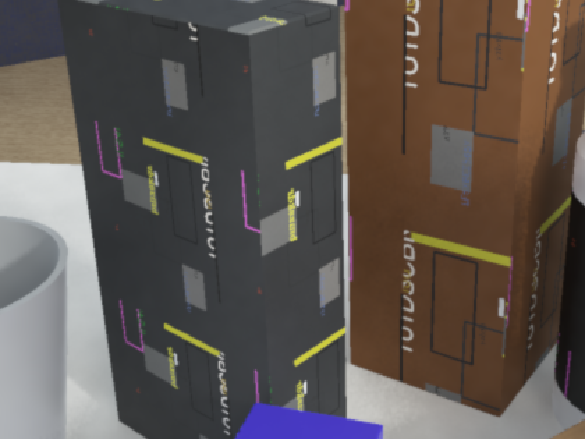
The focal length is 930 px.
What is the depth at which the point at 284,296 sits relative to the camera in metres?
0.301

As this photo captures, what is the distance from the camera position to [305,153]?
28.9 centimetres

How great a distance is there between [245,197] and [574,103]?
16.2cm

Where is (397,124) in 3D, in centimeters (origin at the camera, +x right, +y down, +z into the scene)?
(4.0, -3.6, 35.7)

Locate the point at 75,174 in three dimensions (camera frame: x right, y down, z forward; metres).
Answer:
(-0.148, -0.031, 0.634)

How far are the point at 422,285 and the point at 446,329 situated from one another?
0.069ft

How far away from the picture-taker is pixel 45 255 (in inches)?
14.13

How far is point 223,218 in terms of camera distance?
0.962 ft

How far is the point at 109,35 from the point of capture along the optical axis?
0.985ft

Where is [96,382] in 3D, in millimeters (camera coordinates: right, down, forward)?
(-88, 73, 417)

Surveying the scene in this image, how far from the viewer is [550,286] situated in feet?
1.321

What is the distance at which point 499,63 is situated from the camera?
12.71 inches

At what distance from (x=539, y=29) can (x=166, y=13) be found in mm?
132

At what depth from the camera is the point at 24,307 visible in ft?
1.012

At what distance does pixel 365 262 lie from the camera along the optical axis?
15.48 inches
